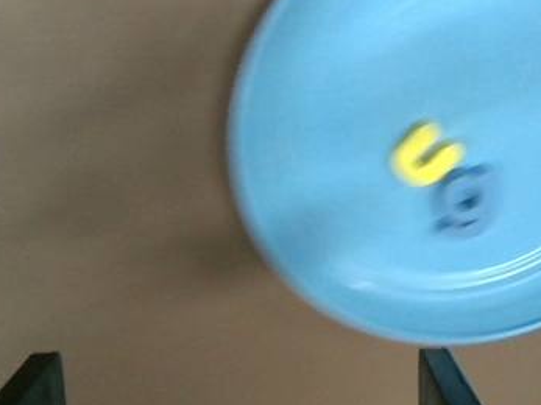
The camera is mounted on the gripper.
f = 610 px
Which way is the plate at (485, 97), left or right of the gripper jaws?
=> right
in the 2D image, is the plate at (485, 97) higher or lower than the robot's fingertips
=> higher
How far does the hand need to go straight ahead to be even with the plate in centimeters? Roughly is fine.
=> approximately 9 cm
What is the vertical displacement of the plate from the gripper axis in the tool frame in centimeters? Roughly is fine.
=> up: 7 cm
